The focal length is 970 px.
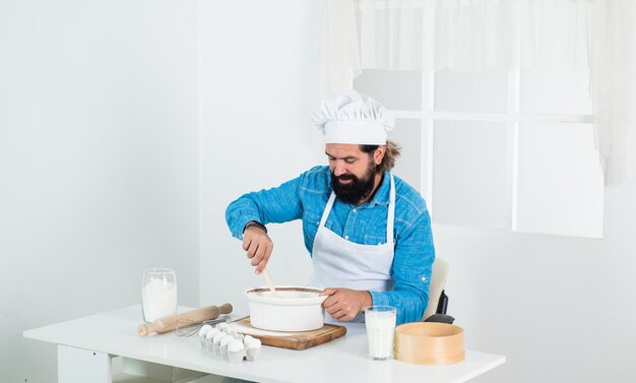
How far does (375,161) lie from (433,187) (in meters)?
3.03

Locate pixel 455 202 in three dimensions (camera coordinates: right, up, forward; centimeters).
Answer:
(87, -7, 614)

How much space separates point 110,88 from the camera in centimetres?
421

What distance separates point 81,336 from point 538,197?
12.9 ft

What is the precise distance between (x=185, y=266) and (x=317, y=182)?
5.34ft

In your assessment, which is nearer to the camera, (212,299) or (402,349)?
(402,349)

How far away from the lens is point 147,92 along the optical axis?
4441 mm

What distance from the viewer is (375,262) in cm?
311

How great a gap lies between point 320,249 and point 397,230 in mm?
281

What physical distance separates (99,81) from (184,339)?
1810 millimetres

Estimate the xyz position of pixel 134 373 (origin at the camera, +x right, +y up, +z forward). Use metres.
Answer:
(-0.56, -0.56, 2.96)

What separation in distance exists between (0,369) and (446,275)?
71.0 inches

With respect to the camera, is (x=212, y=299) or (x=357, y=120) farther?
(x=212, y=299)

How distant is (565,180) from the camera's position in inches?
239

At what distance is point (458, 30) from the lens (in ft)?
13.0

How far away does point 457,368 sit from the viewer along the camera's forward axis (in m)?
2.38

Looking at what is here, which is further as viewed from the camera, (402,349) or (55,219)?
(55,219)

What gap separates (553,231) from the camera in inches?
238

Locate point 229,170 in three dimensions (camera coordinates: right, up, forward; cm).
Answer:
(-43, 10, 473)

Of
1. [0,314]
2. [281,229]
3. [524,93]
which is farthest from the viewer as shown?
[524,93]

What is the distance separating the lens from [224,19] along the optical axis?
470 cm

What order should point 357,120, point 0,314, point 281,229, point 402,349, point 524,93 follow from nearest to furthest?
point 402,349, point 357,120, point 0,314, point 281,229, point 524,93

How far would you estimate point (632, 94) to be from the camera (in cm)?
359
